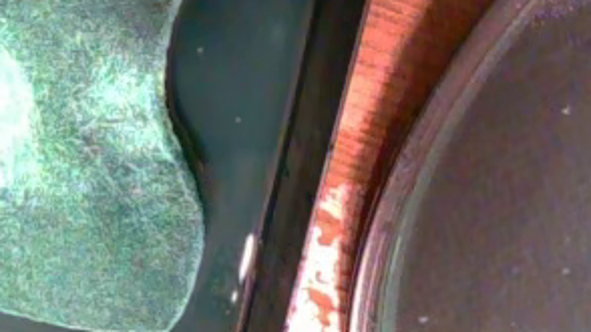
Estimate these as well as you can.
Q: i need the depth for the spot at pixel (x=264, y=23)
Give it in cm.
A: 19.6cm.
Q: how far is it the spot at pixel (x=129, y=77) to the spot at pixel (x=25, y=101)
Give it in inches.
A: 1.1in.
